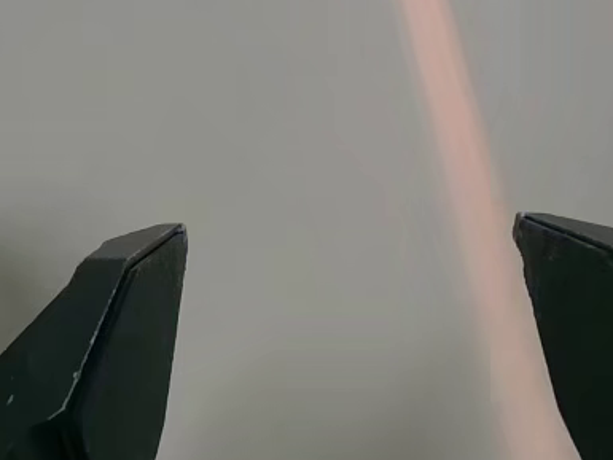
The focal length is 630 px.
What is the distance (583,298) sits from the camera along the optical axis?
0.278ft

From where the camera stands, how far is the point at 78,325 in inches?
2.66

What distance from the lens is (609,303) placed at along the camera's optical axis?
0.259ft

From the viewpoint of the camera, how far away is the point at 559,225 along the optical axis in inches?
3.65

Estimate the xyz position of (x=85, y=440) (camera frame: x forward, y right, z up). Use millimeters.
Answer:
(62, -22, -20)

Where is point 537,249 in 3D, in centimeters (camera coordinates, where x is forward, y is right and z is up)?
(9.8, 3.5, -0.3)

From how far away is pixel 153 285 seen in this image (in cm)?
8.3

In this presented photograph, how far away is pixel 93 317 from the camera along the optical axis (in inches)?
2.71

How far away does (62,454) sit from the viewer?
0.203ft

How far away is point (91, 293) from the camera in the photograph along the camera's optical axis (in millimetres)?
72

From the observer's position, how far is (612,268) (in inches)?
3.09
